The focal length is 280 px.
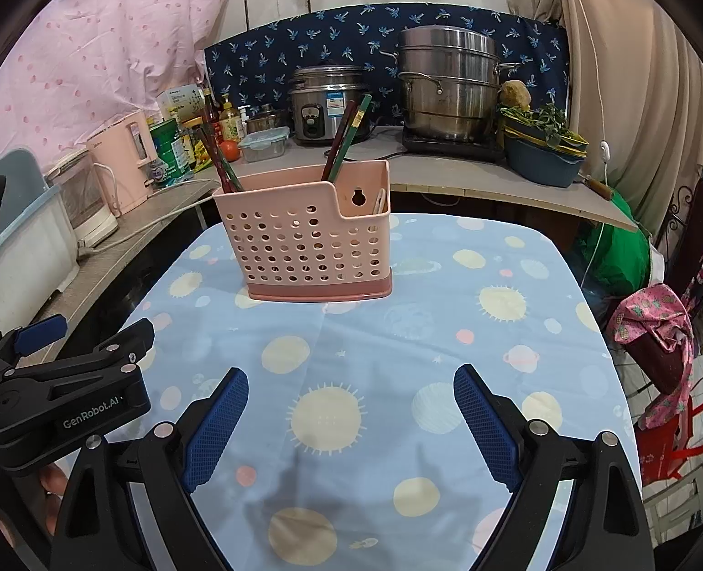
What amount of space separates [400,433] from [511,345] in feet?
0.486

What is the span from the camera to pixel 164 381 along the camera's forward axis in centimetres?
25.9

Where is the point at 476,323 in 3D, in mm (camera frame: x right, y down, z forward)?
(136, 41, 284)

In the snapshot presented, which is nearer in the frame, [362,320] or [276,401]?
[276,401]

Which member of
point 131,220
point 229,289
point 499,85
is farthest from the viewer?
point 499,85

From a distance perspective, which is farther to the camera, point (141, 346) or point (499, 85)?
point (499, 85)

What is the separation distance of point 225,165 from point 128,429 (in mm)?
321

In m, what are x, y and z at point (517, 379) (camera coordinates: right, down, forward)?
(0.158, 0.088, 0.226)

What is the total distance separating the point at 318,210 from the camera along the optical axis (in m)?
0.263

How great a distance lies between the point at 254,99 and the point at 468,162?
0.924 m

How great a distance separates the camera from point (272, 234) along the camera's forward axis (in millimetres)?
284

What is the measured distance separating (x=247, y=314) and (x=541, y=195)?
60.8 cm

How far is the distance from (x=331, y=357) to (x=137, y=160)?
707 millimetres

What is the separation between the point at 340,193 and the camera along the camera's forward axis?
311mm

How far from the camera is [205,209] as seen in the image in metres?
0.676

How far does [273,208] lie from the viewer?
0.863 ft

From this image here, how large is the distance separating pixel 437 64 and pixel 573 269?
716 mm

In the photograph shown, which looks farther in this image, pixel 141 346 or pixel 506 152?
pixel 506 152

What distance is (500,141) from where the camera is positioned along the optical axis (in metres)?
0.637

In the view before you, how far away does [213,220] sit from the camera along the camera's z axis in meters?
0.698

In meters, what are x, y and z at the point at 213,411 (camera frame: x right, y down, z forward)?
(-0.045, 0.041, 0.078)

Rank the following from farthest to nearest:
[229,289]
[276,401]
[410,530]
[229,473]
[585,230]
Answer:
[585,230], [229,289], [276,401], [229,473], [410,530]

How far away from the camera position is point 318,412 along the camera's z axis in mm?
229
